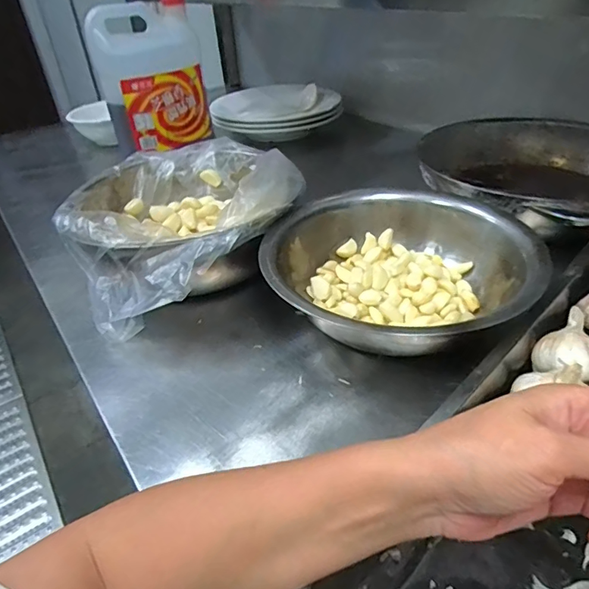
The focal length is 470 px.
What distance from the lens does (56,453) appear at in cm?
149.1

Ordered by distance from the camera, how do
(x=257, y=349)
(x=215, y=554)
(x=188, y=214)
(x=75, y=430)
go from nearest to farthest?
(x=215, y=554) → (x=257, y=349) → (x=188, y=214) → (x=75, y=430)

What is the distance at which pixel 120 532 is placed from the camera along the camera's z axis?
0.903 ft

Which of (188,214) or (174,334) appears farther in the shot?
(188,214)

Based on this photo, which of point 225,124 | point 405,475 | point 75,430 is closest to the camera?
point 405,475

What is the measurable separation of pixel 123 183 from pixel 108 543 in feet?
1.725

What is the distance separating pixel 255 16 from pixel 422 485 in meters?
1.640

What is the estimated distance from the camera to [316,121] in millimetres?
1072

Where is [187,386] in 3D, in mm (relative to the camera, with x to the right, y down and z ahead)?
(-106, 91, 465)

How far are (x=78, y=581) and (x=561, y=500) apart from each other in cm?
26.6

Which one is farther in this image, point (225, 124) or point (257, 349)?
point (225, 124)

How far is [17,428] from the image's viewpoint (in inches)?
64.21

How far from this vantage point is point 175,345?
1.687 feet

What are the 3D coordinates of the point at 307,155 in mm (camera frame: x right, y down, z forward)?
(30, -312, 1051)

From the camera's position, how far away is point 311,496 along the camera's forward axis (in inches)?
9.79

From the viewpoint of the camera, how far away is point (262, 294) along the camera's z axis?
1.935ft

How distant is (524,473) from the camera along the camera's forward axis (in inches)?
8.03

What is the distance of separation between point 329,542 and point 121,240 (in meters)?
0.366

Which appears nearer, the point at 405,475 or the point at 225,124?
the point at 405,475

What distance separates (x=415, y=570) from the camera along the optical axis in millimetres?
305

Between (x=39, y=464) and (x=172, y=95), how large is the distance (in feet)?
4.082

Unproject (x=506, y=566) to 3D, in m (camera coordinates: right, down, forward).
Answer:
(0.139, 0.178, 0.308)

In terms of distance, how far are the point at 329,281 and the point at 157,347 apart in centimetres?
20.7
